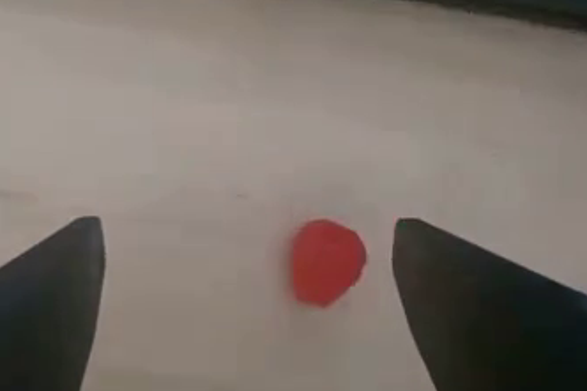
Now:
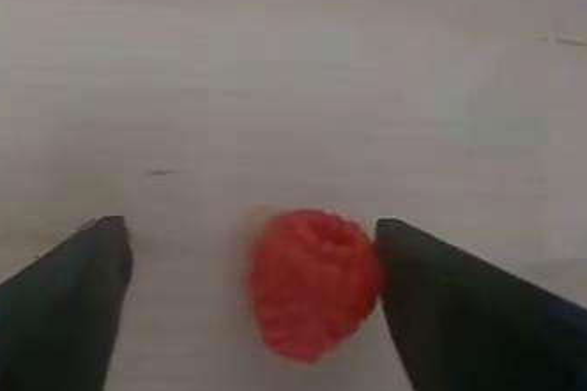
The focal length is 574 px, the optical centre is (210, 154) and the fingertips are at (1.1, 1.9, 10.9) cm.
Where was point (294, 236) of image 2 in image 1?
[316, 233]
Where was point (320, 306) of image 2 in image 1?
[331, 274]
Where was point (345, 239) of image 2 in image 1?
[346, 237]
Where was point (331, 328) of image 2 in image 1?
[338, 287]
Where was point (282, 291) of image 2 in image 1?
[307, 264]
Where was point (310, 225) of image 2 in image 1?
[326, 228]
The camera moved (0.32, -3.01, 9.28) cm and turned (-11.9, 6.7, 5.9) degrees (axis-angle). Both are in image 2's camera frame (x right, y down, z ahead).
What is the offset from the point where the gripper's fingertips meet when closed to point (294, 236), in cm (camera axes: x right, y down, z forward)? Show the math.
Match in image 1: (316, 233)
Lens distortion: small
Corrected for the turn = (316, 233) rotated by (11.9, -6.7, -5.9) degrees = (249, 105)
Shift in y = 105 - 236 = -131 px
Pixels from centre = 105 - 154 = -49 px
Depth = (focal length × move down - pixels from centre × move ahead) / shift = (574 × (-3.01) - (-49) × 9.28) / (-131) = (-1727.74 - (-454.72)) / (-131) = -1273.02 / (-131) = 9.7 cm
Right of the camera = (x - centre x) × depth / focal length = (294 - 210) × 9.7 / 574 = 1.4 cm
Down from the camera = (y - centre y) × depth / focal length = (236 - 154) × 9.7 / 574 = 1.4 cm
Offset = (right, down, depth) - fingertips = (1.4, 1.4, 9.7) - (1.1, 1.9, 10.9) = (0.3, -0.5, -1.2) cm
Between the fingers? yes
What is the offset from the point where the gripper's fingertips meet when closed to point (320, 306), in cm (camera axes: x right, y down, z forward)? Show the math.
Match in image 1: (331, 274)
Lens distortion: small
Corrected for the turn = (331, 274) rotated by (11.9, -6.7, -5.9) degrees = (266, 143)
Shift in y = 143 - 306 = -163 px
Pixels from centre = 143 - 154 = -11 px
Depth = (focal length × move down - pixels from centre × move ahead) / shift = (574 × (-3.01) - (-11) × 9.28) / (-163) = (-1727.74 - (-102.08)) / (-163) = -1625.66 / (-163) = 10.0 cm
Right of the camera = (x - centre x) × depth / focal length = (320 - 210) × 10.0 / 574 = 1.9 cm
Down from the camera = (y - centre y) × depth / focal length = (306 - 154) × 10.0 / 574 = 2.6 cm
Offset = (right, down, depth) - fingertips = (1.9, 2.6, 10.0) - (1.1, 1.9, 10.9) = (0.8, 0.7, -0.9) cm
Between the fingers? yes
